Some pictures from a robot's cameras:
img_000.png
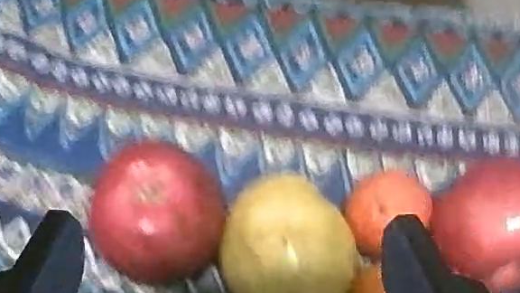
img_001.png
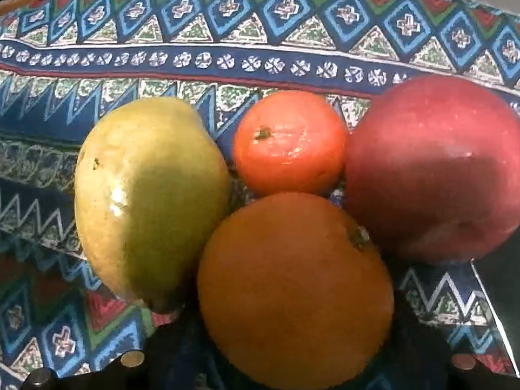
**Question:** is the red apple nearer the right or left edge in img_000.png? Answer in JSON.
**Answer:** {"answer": "left"}

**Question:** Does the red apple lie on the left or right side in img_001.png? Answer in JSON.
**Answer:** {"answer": "right"}

